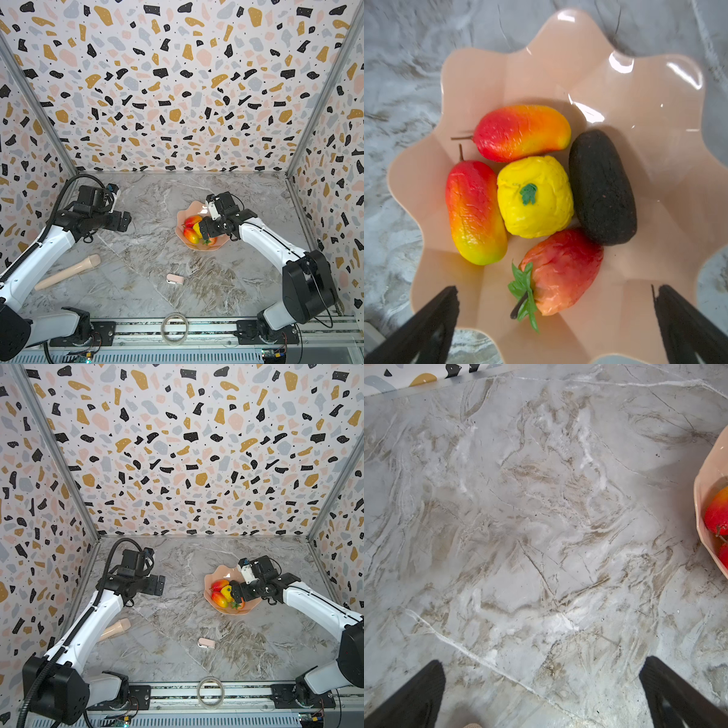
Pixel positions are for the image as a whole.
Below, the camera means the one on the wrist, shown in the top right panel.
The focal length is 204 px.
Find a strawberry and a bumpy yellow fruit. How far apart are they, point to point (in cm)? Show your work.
Strawberry: pixel (562, 270), depth: about 14.5 cm
Bumpy yellow fruit: pixel (534, 197), depth: about 14.6 cm
Gap across the image: about 5.3 cm
Depth gap = 14.6 - 14.5 = 0.1 cm
Total distance = sqrt(gap across the image^2 + depth gap^2) = sqrt(5.3^2 + 0.1^2) = 5.3 cm
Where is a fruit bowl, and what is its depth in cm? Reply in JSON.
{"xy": [681, 221], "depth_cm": 16.1}
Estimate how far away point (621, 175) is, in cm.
16.0
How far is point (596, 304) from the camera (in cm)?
16.6
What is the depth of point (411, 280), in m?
0.217
